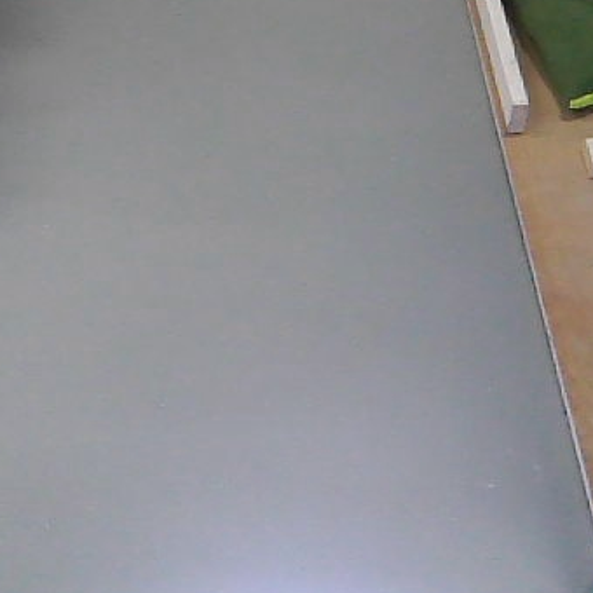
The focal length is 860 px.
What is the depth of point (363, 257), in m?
1.567
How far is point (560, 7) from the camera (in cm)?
188.4
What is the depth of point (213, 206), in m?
1.658
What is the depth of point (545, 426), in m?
1.368
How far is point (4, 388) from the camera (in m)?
1.426
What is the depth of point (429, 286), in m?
1.534
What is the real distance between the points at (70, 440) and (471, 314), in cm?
69.8
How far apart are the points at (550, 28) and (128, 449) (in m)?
1.216
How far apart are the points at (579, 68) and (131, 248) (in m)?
0.968
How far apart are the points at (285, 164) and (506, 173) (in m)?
0.439
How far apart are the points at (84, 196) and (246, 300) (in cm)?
40.6
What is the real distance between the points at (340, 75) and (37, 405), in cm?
93.1
